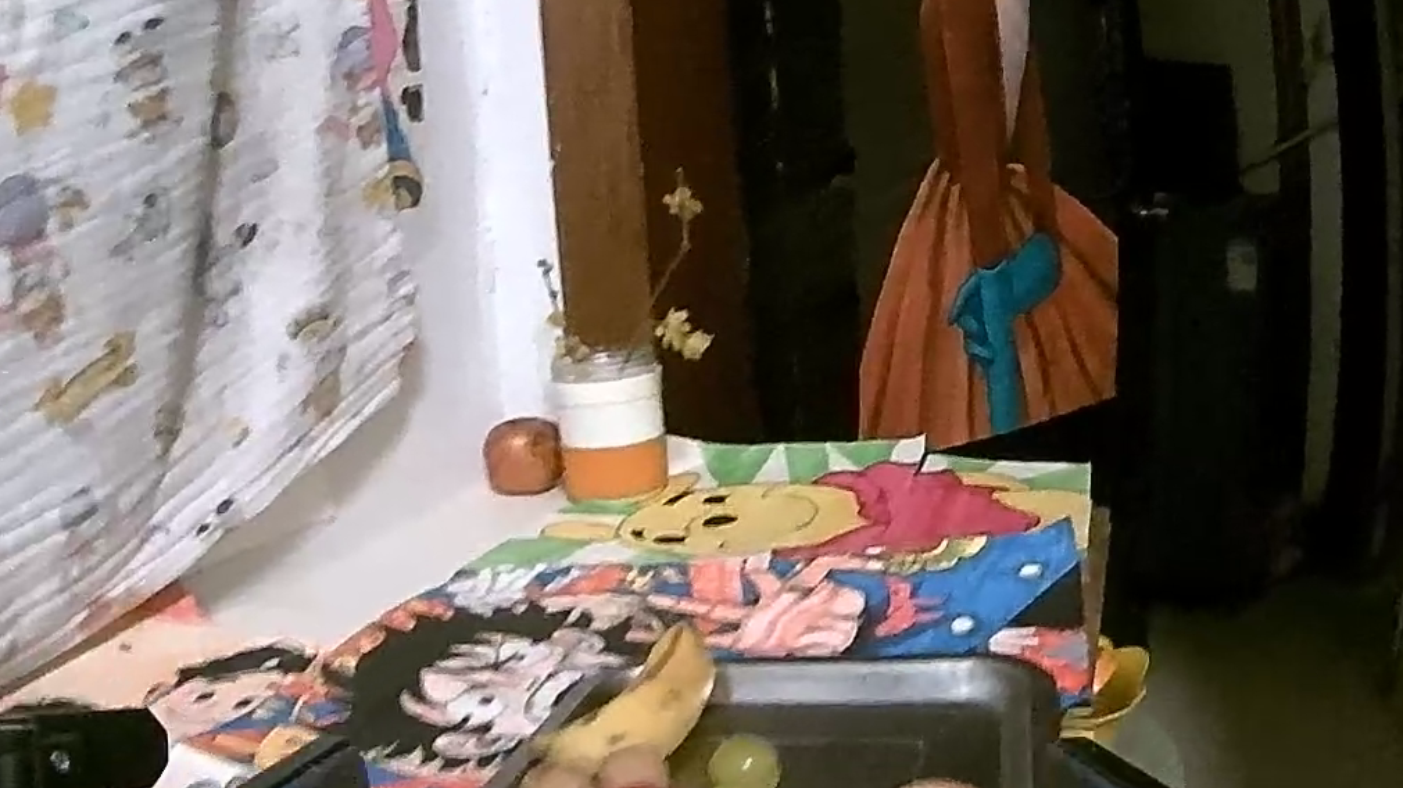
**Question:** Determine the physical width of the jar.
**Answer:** approximately 7.6 cm

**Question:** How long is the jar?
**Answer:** approximately 10.9 cm

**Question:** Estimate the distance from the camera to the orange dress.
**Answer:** approximately 119.1 cm

